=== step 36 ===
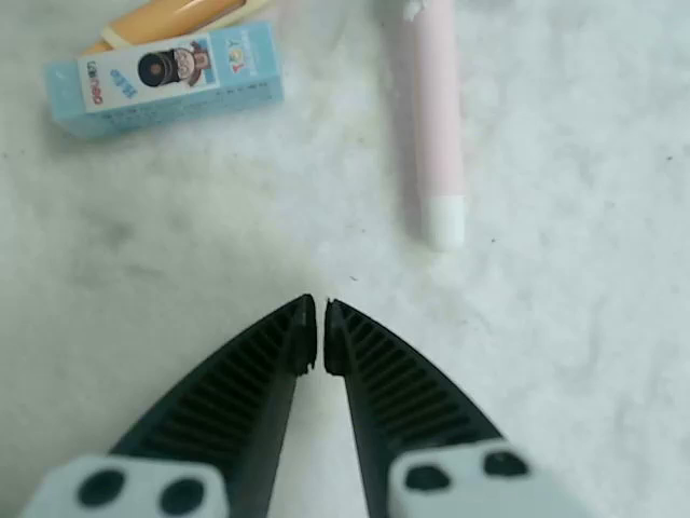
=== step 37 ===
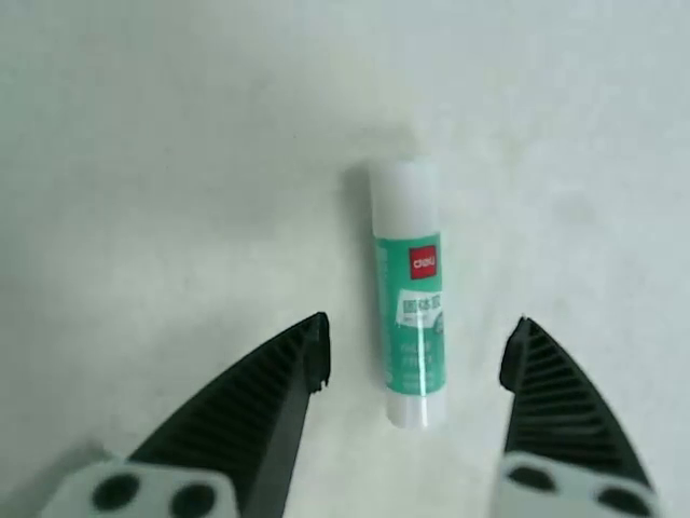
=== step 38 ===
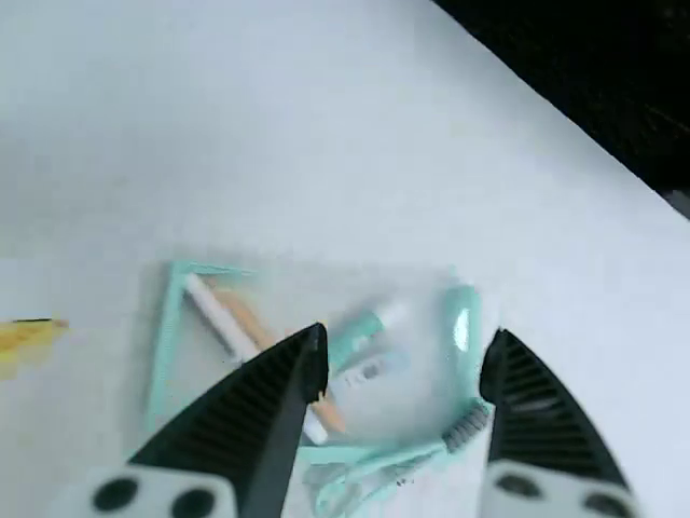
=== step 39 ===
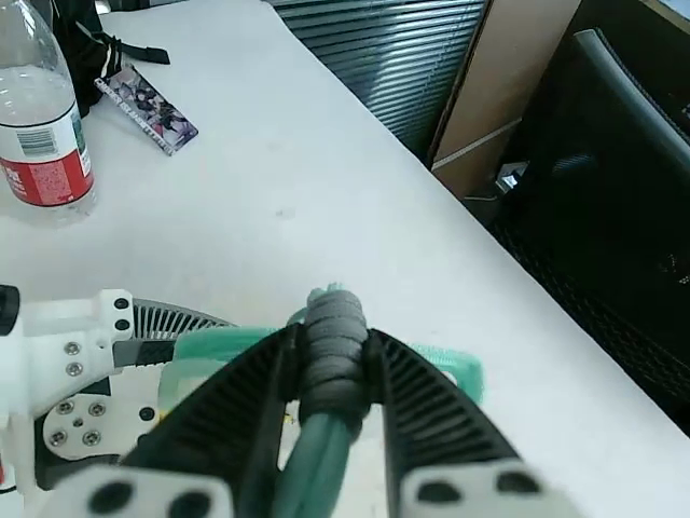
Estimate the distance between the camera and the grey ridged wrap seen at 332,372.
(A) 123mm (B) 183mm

A

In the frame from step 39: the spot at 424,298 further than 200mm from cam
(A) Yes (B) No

A

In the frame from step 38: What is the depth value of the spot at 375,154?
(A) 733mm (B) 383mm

B

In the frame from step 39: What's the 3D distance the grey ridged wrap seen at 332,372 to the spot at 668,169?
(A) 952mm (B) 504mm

B

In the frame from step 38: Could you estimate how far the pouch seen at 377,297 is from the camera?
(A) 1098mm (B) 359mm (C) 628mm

B

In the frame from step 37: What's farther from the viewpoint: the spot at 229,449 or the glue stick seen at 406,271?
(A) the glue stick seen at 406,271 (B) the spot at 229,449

A

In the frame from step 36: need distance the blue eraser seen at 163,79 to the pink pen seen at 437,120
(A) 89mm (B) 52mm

A

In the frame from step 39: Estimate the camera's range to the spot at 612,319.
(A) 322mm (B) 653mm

B

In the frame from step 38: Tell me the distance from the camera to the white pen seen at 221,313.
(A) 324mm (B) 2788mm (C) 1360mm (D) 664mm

A

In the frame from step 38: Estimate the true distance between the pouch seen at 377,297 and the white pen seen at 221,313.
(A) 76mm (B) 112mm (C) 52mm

B

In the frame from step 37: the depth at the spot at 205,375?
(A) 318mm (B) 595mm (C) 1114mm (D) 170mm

D

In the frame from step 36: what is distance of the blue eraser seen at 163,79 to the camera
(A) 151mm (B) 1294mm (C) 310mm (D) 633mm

A

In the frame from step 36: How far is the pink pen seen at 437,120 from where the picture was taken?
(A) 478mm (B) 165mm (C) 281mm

B

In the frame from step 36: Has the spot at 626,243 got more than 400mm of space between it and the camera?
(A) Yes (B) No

B

